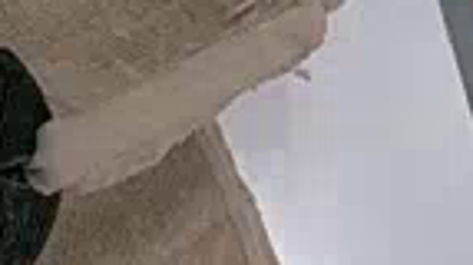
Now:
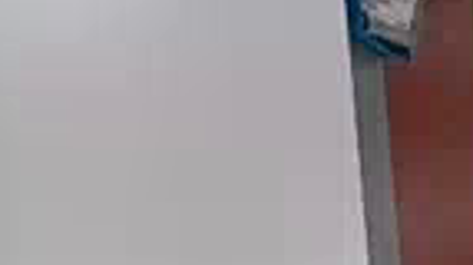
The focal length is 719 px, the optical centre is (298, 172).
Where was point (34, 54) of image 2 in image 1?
out of view
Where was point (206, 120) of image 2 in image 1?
out of view
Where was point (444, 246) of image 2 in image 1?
out of view
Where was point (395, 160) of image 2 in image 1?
out of view
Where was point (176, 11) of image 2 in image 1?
out of view
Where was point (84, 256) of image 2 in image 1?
out of view
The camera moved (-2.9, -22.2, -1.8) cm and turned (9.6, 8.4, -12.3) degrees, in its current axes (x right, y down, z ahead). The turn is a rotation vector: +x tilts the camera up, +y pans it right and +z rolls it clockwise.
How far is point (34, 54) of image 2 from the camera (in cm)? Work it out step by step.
In image 1: out of view, so can't triangulate
Depth by eye ≈ 30.7 cm
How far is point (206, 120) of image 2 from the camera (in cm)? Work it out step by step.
In image 1: out of view, so can't triangulate
Depth by eye ≈ 39.1 cm
